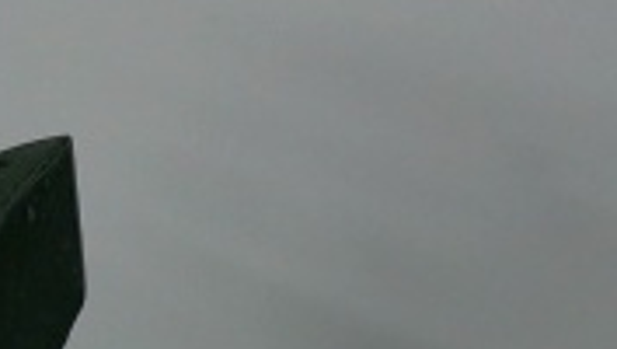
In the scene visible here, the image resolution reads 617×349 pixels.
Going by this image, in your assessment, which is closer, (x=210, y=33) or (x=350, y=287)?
(x=350, y=287)

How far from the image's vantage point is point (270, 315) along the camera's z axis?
145 mm

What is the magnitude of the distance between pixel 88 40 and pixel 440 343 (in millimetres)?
109

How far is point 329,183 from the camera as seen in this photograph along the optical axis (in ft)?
0.532

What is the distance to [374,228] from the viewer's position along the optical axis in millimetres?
156

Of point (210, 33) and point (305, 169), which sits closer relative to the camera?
point (305, 169)

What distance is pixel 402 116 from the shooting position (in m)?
0.173

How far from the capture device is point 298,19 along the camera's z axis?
7.43 inches

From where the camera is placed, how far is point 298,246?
15.4 cm

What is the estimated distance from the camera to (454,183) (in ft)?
0.535

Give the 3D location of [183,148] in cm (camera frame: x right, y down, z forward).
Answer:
(-2.8, -0.6, 16.6)

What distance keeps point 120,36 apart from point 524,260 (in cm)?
10.7

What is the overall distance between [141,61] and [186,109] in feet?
0.062

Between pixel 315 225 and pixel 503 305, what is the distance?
0.040 metres

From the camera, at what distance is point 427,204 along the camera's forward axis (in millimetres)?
160

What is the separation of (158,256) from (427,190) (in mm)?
57

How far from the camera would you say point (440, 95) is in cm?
17.6

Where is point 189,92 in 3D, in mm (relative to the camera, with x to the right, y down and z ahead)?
(-27, -19, 175)

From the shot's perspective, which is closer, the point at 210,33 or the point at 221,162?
the point at 221,162

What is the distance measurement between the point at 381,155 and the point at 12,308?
0.338 ft

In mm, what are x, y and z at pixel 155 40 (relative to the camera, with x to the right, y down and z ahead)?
(-38, -33, 183)
